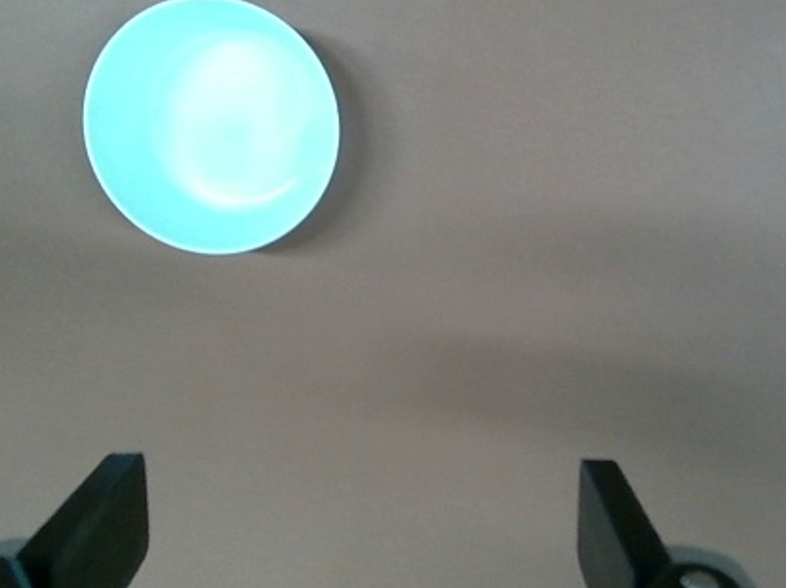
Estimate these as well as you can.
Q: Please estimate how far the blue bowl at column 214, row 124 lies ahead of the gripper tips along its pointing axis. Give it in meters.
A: 0.226
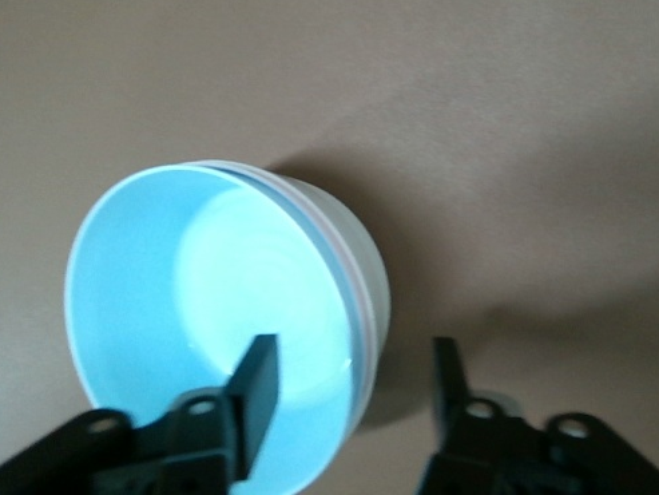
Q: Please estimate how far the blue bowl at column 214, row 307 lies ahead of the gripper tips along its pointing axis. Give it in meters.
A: 0.069
